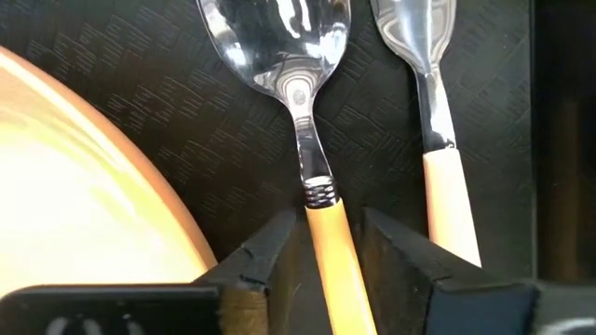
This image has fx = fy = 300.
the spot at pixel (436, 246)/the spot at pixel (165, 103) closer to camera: The spot at pixel (436, 246).
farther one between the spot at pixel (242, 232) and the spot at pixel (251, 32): The spot at pixel (242, 232).
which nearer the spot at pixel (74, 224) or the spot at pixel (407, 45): The spot at pixel (407, 45).
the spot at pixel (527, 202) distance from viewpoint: 0.103 m.
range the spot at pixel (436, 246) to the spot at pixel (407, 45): 0.058 m.
